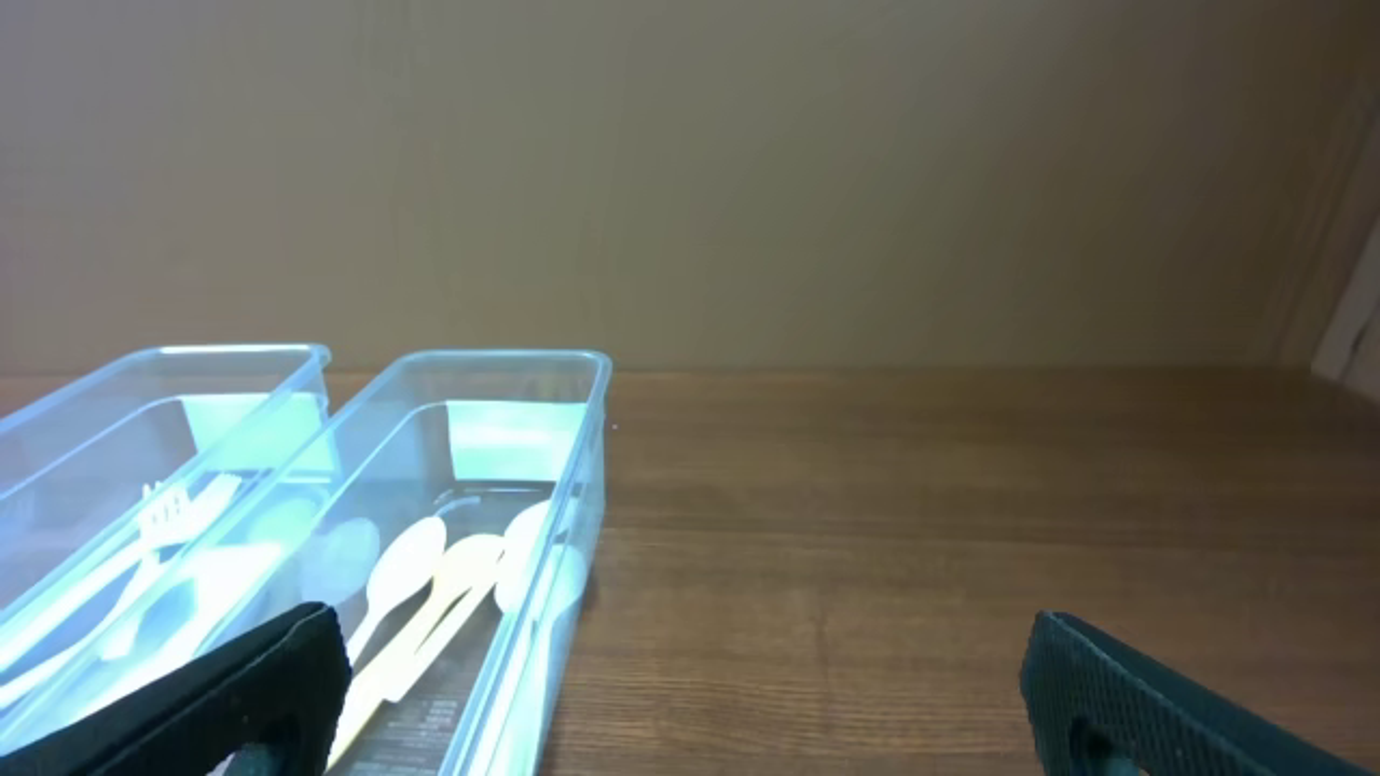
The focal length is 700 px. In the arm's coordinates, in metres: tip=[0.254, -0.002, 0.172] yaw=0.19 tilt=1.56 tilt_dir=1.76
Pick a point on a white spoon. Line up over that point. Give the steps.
White spoon: pixel (404, 570)
Where the gripper would land: below the image
Offset right in the image ≈ -0.160 m
Offset up in the image ≈ 0.236 m
Image right, in the arm's axes = (cos(yaw), sin(yaw)) = (cos(0.19), sin(0.19)) = (0.982, 0.189)
Image up, in the arm's axes = (-sin(yaw), cos(yaw)) = (-0.189, 0.982)
Move = offset right × image right + offset up × image up = -0.160 × (0.982, 0.189) + 0.236 × (-0.189, 0.982) = (-0.202, 0.202) m
Target = tip + move = (0.254, -0.002) + (-0.202, 0.202) = (0.052, 0.200) m
Length of the move = √((-0.202)² + 0.202²) = 0.286 m
Already lined up (within 0.02 m)? 0.286 ≥ 0.02, so no
